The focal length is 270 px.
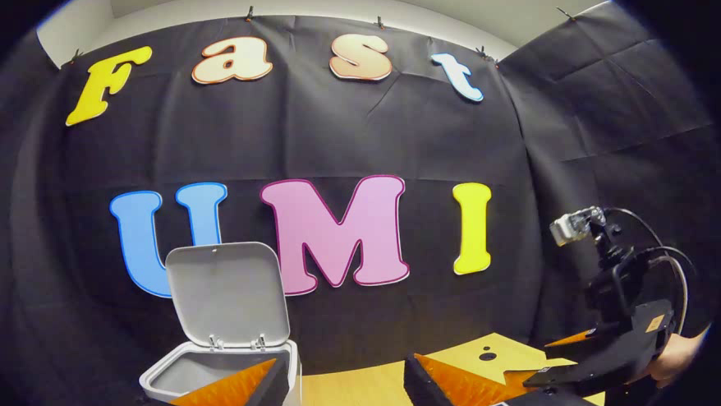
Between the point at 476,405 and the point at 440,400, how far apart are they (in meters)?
0.02

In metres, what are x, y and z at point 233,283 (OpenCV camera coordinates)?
(-0.193, 0.137, 0.348)

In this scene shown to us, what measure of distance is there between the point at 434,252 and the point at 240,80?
751 mm

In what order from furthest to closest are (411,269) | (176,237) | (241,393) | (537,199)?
(537,199), (411,269), (176,237), (241,393)

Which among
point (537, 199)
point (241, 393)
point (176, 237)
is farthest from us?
point (537, 199)

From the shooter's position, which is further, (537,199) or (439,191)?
(537,199)

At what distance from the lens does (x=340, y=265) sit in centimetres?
62.8

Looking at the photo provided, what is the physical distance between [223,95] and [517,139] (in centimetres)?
94.7

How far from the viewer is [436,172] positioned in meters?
0.71

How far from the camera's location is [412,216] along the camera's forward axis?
679mm

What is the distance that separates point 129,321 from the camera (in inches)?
17.63

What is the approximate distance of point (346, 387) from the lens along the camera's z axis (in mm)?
546

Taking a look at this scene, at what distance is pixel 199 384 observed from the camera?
0.875ft

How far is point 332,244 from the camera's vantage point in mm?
623

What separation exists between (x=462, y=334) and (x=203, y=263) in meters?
0.81

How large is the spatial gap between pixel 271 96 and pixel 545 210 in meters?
0.98

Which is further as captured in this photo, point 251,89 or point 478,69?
point 478,69

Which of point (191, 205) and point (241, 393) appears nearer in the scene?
point (241, 393)

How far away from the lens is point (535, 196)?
814 millimetres

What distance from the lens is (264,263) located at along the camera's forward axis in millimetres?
361

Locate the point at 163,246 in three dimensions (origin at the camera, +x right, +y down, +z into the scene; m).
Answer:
(-0.483, 0.109, 0.505)

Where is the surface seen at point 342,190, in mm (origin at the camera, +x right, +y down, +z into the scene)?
(-44, -36, 634)

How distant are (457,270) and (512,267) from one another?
0.25m
